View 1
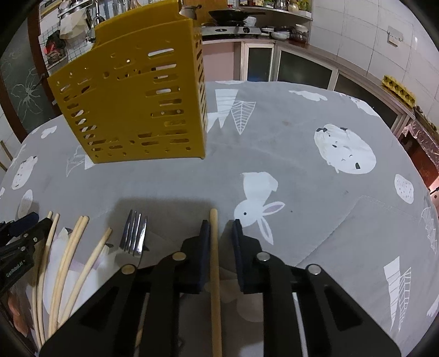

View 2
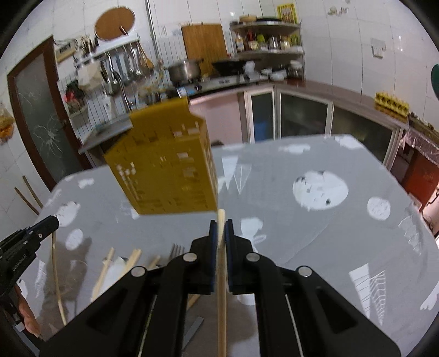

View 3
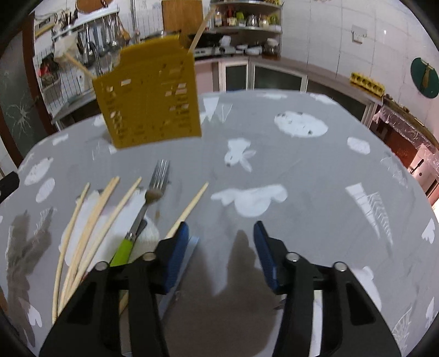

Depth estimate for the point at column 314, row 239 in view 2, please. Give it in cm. 19.8
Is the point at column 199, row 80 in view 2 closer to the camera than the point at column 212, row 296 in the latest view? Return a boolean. false
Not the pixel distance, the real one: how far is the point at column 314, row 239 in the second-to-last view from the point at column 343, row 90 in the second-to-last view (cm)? 152.2
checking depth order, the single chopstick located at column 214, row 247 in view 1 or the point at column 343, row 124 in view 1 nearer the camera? single chopstick located at column 214, row 247 in view 1
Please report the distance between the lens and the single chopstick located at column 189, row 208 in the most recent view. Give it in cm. 16.5
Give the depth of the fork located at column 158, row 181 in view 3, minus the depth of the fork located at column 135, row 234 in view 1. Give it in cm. 7.3
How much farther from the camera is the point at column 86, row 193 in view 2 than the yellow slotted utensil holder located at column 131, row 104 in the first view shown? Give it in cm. 24.5
